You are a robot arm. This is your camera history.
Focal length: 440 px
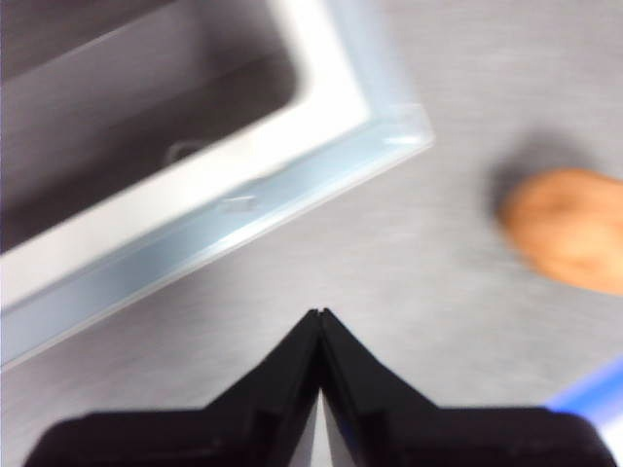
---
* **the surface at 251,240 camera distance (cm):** 25
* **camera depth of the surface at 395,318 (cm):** 28
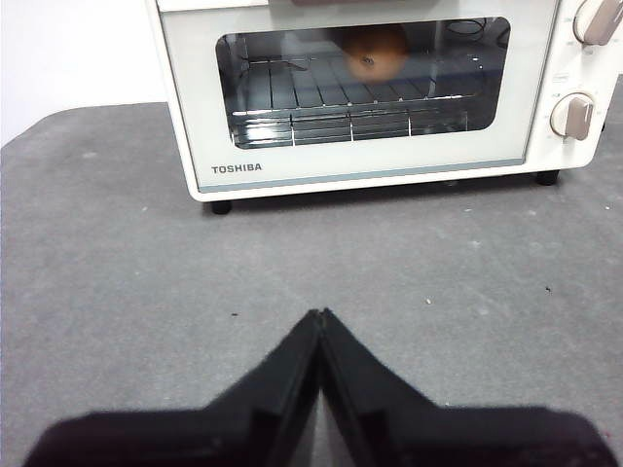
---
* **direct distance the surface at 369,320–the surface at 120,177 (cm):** 35
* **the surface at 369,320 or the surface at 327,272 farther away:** surface at 327,272
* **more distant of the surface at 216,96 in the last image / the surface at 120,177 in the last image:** surface at 120,177 in the last image
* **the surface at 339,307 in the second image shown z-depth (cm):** 30
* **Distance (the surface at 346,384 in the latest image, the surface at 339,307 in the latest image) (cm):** 22
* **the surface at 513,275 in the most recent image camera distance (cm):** 32
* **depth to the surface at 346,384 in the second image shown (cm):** 9
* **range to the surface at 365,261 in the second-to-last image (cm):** 27
